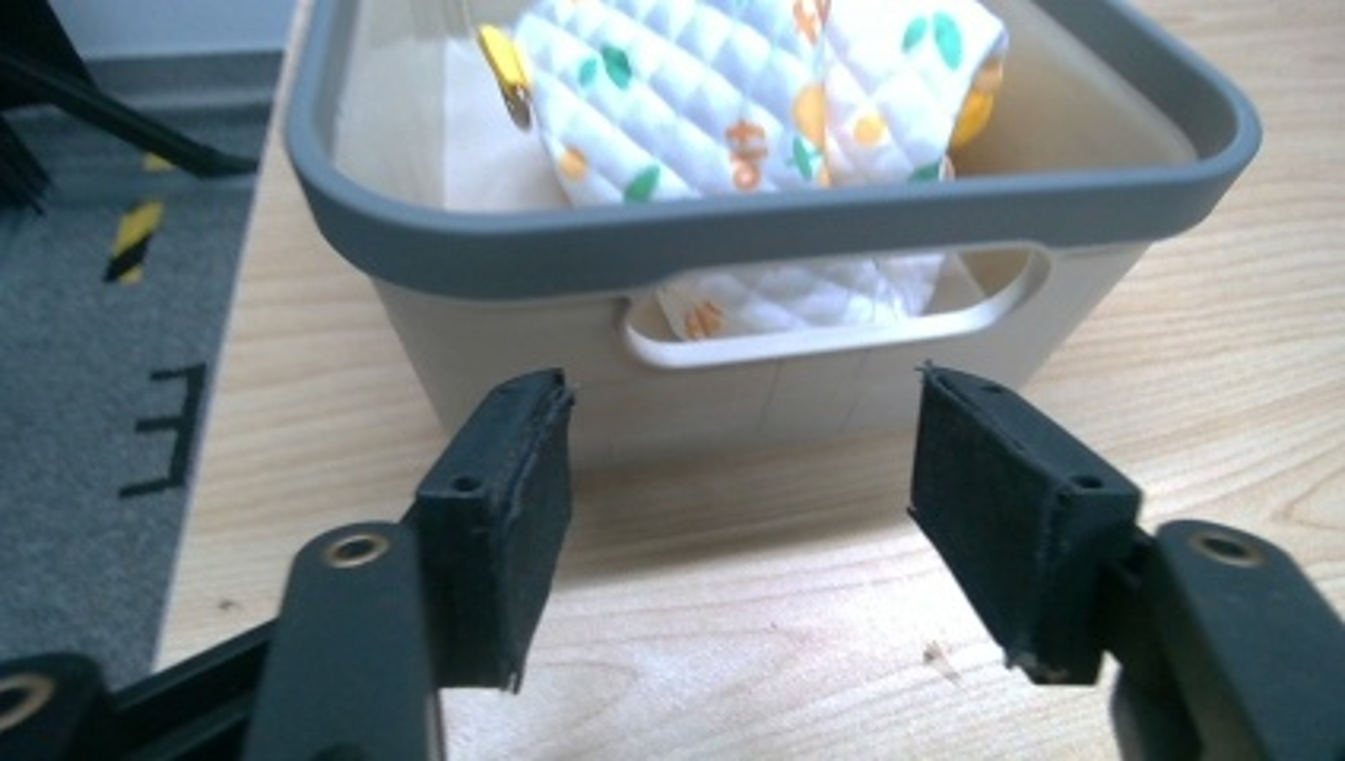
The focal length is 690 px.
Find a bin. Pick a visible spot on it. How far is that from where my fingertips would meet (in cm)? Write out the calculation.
Where the fingertips would meet: at (735, 420), depth ≈ 11.2 cm
Bin: at (483, 318), depth ≈ 12.3 cm
Ahead = object depth − fingertip depth = 12.3 − 11.2 = 1.1 cm
Right of the fingertips ≈ -4.4 cm
Down from the fingertips ≈ -1.7 cm
Total distance = √(ahead² + right² + down²) = √(1.1² + (-4.4)² + (-1.7)²) = 4.8 cm
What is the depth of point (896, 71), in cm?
15.1
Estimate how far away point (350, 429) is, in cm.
18.5
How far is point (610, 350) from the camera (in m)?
0.135
